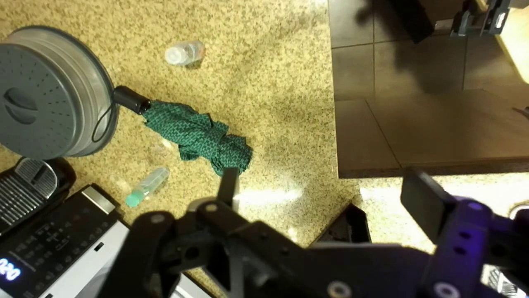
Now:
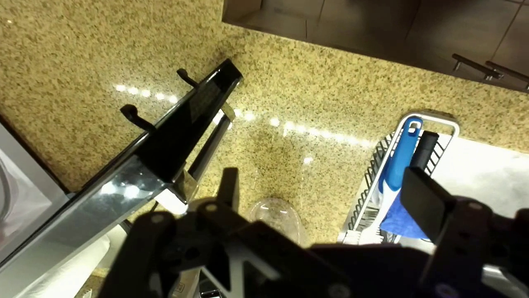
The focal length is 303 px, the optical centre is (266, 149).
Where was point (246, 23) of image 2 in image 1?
[356, 173]
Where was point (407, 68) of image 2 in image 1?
[502, 175]
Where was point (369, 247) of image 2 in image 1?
on the gripper
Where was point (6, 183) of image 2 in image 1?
out of view
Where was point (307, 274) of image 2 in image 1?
on the gripper
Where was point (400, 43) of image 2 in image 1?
[460, 87]
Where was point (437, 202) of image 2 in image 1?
on the gripper
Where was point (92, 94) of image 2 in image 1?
hidden
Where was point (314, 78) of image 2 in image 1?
hidden
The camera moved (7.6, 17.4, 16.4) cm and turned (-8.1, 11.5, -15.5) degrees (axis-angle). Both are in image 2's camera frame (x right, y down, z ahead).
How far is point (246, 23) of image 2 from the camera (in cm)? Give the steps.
In image 1: (356, 173)
Lens distortion: small
Corrected for the turn = (356, 173) rotated by (8.1, -11.5, 15.5) degrees = (290, 145)
Disparity in y = 145 - 23 = 122 px
Pixels from centre = 145 - 149 = -4 px
Depth = (focal length × move down - pixels from centre × move ahead) / disparity = (303 × 17.4 - (-4) × 16.4) / 122 = (5272.2 - (-65.6)) / 122 = 5337.8 / 122 = 43.8 cm
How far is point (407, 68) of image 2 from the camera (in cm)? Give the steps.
In image 1: (502, 175)
Lens distortion: small
Corrected for the turn = (502, 175) rotated by (8.1, -11.5, 15.5) degrees = (407, 179)
Disparity in y = 179 - 68 = 111 px
Pixels from centre = 179 - 149 = 30 px
Depth = (focal length × move down - pixels from centre × move ahead) / disparity = (303 × 17.4 - 30 × 16.4) / 111 = (5272.2 - 492) / 111 = 4780.2 / 111 = 43.1 cm
